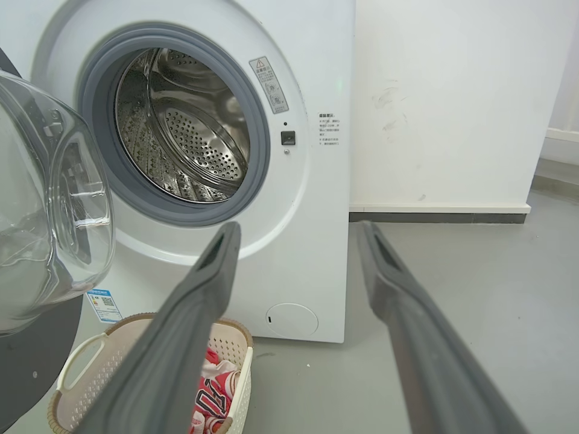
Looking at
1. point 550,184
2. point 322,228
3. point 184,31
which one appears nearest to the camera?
point 184,31

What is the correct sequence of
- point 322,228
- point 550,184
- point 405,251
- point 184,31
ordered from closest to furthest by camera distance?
point 184,31 < point 322,228 < point 405,251 < point 550,184

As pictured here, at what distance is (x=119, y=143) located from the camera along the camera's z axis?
58.6 cm

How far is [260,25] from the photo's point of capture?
384 mm

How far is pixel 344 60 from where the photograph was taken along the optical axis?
387 mm

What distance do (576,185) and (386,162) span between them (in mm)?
843

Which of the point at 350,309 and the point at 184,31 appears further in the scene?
the point at 350,309

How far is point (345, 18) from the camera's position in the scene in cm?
36.6

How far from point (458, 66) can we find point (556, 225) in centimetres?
69.2

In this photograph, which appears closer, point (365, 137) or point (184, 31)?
point (184, 31)

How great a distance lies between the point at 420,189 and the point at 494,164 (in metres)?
0.246

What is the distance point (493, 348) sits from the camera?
0.640m

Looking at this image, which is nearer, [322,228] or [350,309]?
[322,228]

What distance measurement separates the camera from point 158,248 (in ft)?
2.016

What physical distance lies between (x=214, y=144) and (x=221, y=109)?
0.350 feet

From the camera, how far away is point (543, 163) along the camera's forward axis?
52.29 inches

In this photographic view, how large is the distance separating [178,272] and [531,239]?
3.626ft

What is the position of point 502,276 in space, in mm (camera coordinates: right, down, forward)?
(611, 172, 833)

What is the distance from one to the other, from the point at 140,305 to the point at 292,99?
1.887ft

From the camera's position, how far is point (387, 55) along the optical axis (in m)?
0.879

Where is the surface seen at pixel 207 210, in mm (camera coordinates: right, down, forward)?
(-162, -13, 591)

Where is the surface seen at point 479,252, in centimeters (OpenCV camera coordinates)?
(61.0, 11.3, 94.0)

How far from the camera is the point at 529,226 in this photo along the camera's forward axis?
1.046m
